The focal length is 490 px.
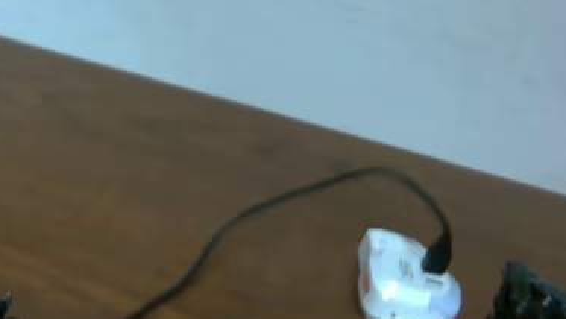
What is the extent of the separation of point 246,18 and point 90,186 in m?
0.271

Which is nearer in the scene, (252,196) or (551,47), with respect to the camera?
(252,196)

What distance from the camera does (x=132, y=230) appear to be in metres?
0.394

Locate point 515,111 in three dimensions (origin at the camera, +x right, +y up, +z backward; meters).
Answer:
(0.276, 0.058, -0.618)

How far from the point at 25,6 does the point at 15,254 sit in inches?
14.46

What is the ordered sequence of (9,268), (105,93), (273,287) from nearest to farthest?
(9,268) < (273,287) < (105,93)

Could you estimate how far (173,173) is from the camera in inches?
18.38

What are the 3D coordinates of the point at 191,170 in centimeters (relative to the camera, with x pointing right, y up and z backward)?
(-9.0, -1.1, -48.0)

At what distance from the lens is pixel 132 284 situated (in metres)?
0.351

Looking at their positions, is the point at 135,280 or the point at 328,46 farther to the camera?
the point at 328,46

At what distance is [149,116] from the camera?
53.5cm

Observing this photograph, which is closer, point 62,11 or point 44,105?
point 44,105

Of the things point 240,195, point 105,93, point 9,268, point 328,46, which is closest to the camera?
point 9,268

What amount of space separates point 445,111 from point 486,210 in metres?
0.126

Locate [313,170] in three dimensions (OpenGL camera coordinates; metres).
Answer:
(0.031, -0.012, -0.538)

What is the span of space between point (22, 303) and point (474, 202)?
48.1 cm

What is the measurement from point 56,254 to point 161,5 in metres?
0.332

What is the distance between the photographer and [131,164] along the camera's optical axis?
18.10 inches

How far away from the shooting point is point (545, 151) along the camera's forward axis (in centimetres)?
64.5

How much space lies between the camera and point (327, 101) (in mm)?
624

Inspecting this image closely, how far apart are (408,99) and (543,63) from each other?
0.489 ft

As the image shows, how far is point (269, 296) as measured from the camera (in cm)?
38.0

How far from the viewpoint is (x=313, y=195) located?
50.1cm
